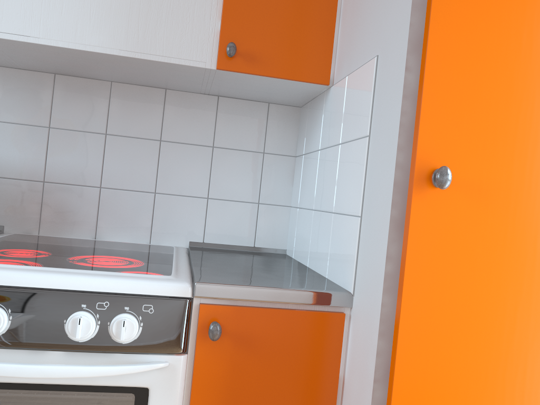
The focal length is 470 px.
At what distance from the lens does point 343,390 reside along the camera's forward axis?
3.55 ft

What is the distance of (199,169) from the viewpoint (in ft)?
5.51

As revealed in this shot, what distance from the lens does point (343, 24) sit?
136 centimetres

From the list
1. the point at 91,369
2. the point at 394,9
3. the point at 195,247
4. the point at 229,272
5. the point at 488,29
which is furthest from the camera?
the point at 195,247

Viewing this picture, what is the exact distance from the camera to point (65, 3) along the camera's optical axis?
50.0 inches

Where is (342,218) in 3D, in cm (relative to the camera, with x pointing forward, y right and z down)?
(118, 22, 5)

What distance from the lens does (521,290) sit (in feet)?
2.75

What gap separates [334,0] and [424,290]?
3.06ft

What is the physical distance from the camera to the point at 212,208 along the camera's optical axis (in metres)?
1.69

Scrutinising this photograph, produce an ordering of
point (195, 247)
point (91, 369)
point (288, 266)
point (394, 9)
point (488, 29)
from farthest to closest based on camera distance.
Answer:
point (195, 247), point (288, 266), point (394, 9), point (91, 369), point (488, 29)

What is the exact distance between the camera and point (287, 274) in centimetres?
125

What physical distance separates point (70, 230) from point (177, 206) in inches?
14.6

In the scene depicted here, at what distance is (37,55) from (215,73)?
530mm

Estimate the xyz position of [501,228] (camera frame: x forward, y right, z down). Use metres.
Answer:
(0.83, 0.44, 0.06)

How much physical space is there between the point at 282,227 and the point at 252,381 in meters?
0.76

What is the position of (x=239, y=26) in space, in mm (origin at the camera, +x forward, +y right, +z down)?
(1335, -47, -488)

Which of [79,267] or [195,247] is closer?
[79,267]

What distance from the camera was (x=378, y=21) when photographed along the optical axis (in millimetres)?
1094

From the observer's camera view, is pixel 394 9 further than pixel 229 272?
No

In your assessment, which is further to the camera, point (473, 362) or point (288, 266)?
point (288, 266)

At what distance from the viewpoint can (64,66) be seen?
58.5 inches

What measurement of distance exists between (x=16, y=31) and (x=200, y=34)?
491 millimetres

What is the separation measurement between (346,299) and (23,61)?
122 cm
